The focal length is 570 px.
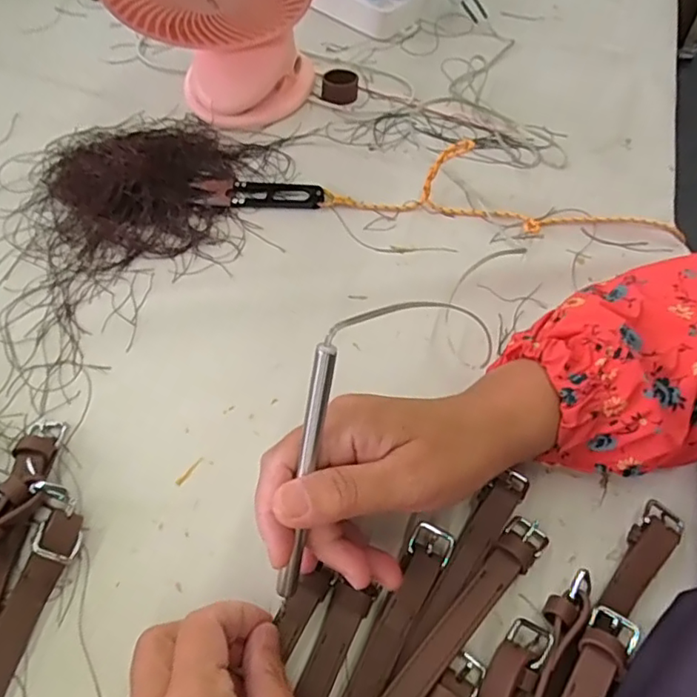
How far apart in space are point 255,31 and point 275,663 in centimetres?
41.3

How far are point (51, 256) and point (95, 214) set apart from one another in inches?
1.64

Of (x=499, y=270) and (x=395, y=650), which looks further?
(x=499, y=270)

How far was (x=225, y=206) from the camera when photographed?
42.7 centimetres

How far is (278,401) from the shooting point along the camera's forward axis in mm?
352

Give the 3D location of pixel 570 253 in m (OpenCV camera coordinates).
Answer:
(0.162, -0.069, 0.420)

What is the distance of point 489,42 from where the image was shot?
556 millimetres

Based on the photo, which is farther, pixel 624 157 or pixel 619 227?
pixel 624 157

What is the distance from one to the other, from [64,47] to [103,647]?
0.487 m

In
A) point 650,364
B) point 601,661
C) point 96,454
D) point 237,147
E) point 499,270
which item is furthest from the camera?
point 237,147

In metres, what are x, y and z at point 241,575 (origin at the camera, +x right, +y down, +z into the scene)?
(-0.056, 0.118, 0.299)

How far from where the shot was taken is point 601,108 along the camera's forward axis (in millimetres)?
515

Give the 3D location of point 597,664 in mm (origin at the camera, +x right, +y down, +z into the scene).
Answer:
(114, 144, 263)

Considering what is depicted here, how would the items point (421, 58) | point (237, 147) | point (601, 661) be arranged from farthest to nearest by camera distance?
point (421, 58) → point (237, 147) → point (601, 661)

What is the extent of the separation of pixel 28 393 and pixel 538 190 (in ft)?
1.256

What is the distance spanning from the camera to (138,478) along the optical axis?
32.3 cm

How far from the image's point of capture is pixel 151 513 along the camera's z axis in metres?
0.313

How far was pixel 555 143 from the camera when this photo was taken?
47.3cm

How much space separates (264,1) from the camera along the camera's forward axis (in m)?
0.392

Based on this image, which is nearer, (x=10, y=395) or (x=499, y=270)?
(x=10, y=395)

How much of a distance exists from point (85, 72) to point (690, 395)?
1.691 feet

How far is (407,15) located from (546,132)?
0.185m

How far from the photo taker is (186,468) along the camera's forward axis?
327 millimetres
